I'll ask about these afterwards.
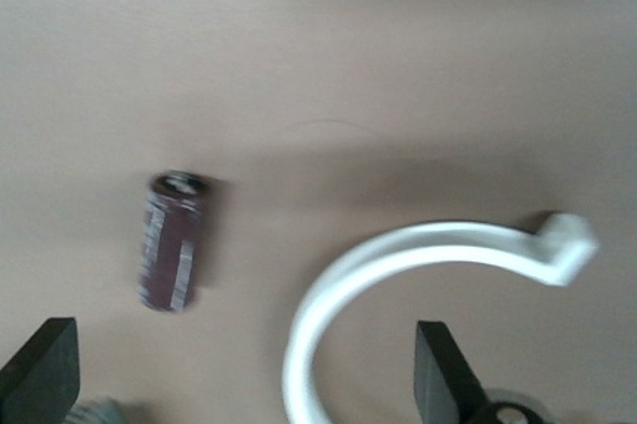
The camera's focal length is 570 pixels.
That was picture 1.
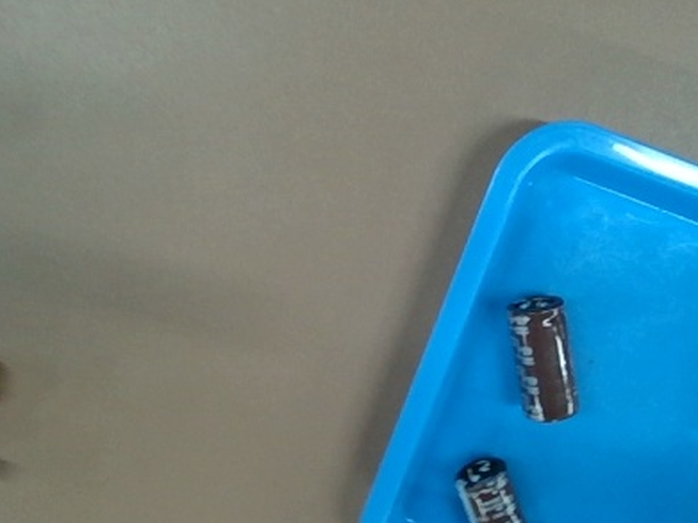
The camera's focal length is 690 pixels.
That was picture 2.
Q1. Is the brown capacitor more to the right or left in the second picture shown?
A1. right

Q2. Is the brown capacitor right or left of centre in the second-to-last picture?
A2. left

